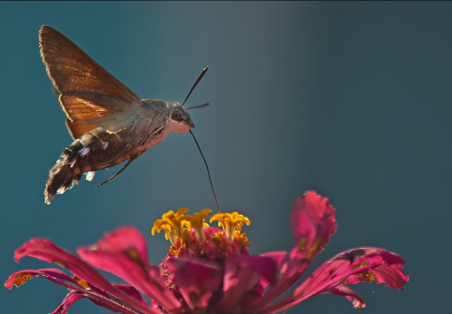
The yellow floret at (230,223) has a depth from the camera of 0.126 meters.
The Euclidean distance from the yellow floret at (230,223) to the hummingbird hawk-moth at (100,114) measures 0.036 meters.
From the lens, the hummingbird hawk-moth is about 0.144 meters away.
The Euclidean distance from point (233,220) to point (230,218) measures 0.001 meters.
Measured from the camera, point (230,218) is 0.126 meters away.
